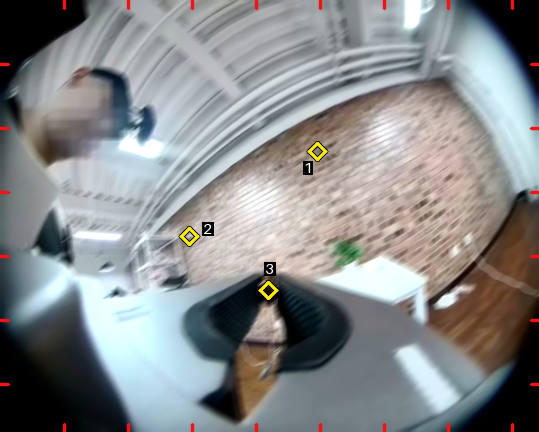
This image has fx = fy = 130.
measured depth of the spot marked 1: 1.2 m
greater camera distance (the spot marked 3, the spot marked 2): the spot marked 2
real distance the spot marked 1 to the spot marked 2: 2.2 m
